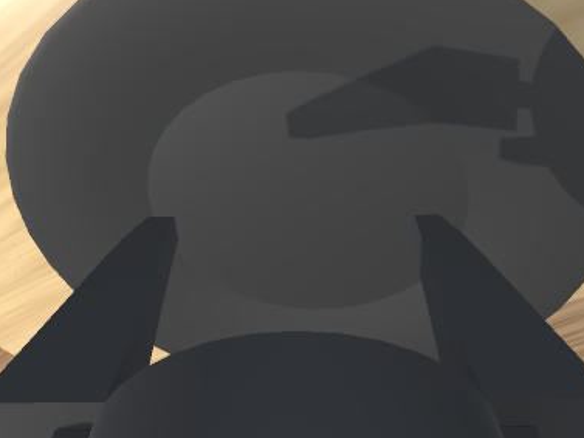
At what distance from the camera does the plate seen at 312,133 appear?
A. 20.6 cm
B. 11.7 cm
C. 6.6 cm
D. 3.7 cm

A

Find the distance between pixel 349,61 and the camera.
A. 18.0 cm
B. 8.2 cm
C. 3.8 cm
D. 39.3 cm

A

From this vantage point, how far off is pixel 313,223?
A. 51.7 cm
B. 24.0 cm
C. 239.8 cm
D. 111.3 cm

B

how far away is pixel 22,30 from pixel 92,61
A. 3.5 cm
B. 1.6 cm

A

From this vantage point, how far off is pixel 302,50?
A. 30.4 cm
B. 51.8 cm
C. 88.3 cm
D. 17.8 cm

D

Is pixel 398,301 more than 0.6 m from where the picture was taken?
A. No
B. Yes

A

